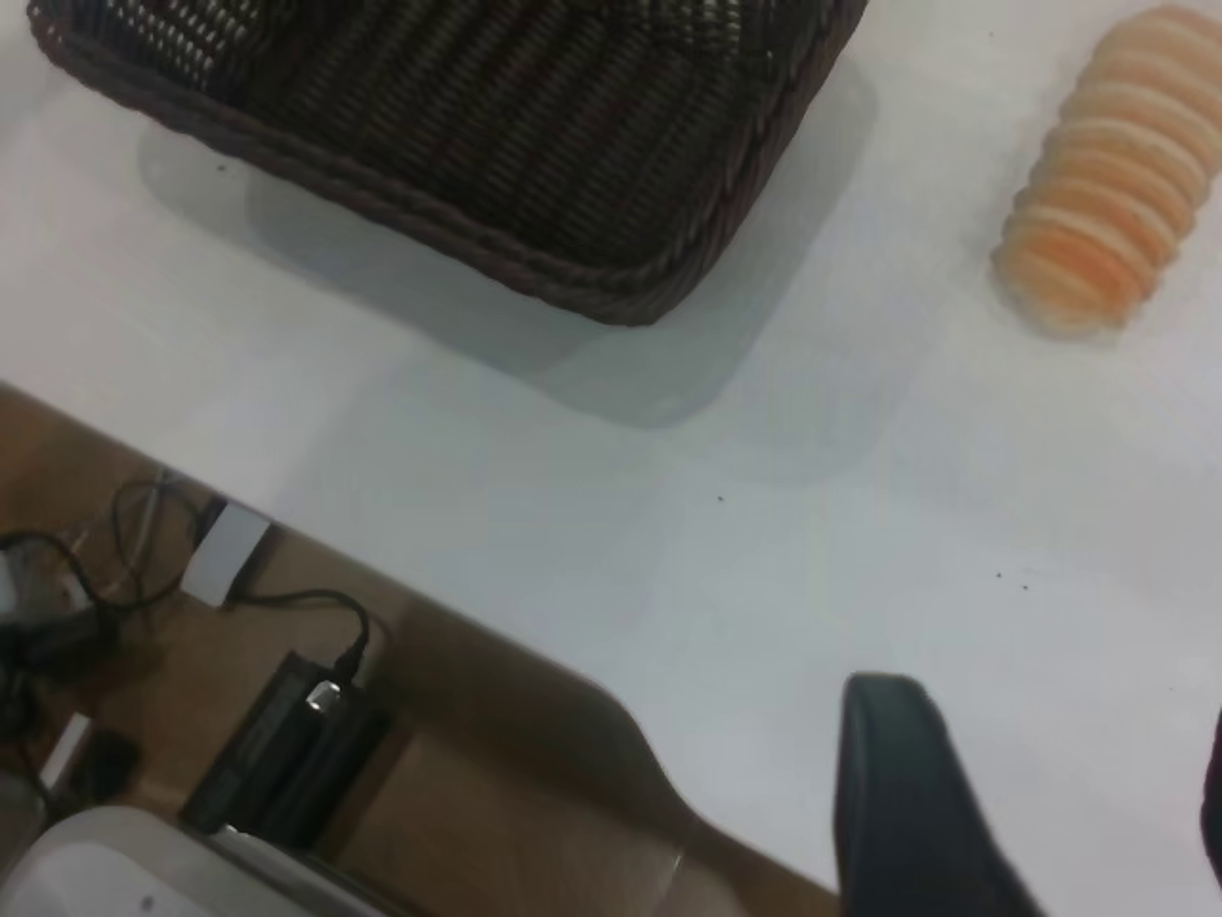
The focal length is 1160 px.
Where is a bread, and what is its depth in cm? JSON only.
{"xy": [1104, 211], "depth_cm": 43.7}
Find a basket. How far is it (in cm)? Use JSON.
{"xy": [583, 148], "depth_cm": 51.1}
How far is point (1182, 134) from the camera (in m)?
0.445
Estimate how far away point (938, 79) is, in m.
0.511
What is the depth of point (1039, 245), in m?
0.444
